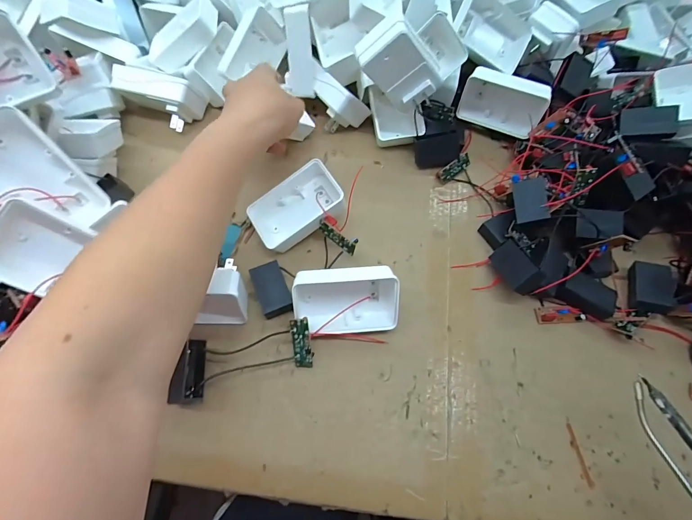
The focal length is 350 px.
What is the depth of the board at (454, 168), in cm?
40.3
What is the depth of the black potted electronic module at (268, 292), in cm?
32.8
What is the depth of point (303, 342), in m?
0.299
